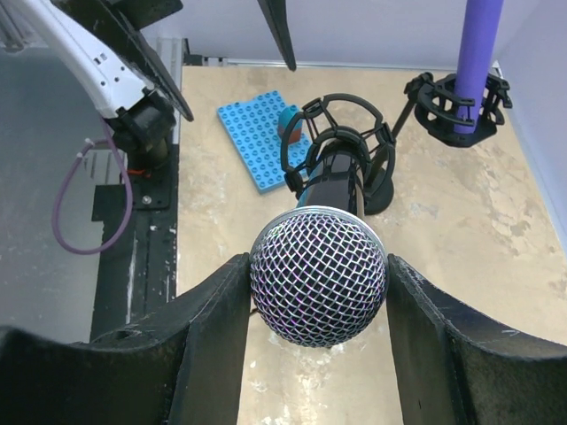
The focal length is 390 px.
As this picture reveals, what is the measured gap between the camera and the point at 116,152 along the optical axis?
26.44 inches

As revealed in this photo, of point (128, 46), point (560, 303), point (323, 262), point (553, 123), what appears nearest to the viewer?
point (323, 262)

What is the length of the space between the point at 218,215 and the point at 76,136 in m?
0.284

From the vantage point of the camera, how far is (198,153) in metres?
0.713

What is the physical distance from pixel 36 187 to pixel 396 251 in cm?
59.9

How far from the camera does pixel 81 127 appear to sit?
71.0 centimetres

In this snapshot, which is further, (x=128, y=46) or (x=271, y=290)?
(x=128, y=46)

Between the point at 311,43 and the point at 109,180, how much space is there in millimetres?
500

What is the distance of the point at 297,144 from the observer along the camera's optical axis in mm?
713

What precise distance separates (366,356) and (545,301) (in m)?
0.347

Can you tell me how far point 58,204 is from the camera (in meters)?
0.629

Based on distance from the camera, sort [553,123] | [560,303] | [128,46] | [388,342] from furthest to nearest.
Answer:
[553,123] > [560,303] > [388,342] > [128,46]

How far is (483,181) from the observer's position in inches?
28.95

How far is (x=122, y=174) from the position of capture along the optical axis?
25.84 inches

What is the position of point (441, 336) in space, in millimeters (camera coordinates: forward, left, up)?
(75, -32, -25)

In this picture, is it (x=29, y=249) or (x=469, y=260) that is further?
(x=469, y=260)

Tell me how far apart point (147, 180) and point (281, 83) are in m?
0.336

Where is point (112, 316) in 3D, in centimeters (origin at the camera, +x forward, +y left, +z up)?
(57.2, 24.2, -14.9)

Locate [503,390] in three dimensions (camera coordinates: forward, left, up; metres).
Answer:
(0.051, -0.031, -0.026)

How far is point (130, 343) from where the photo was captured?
72 mm

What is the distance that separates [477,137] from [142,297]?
0.507m

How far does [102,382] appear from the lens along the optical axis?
49 millimetres

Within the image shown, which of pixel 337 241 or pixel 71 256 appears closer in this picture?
pixel 337 241
